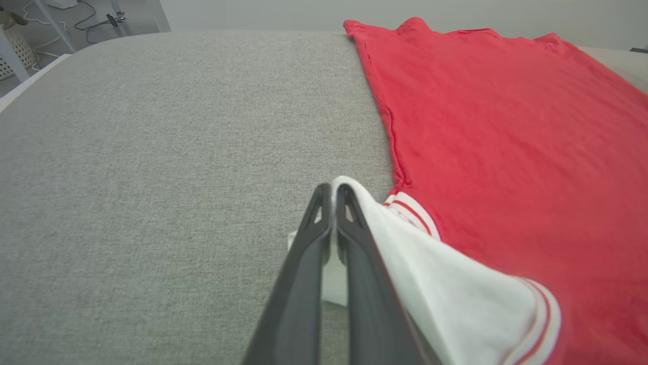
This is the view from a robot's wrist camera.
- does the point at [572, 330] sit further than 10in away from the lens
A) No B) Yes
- A
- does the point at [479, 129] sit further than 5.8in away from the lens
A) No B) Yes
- B
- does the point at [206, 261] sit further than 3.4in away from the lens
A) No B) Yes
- B
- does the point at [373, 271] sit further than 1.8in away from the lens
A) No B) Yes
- B
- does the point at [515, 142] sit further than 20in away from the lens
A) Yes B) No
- B
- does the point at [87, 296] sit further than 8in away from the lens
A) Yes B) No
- B
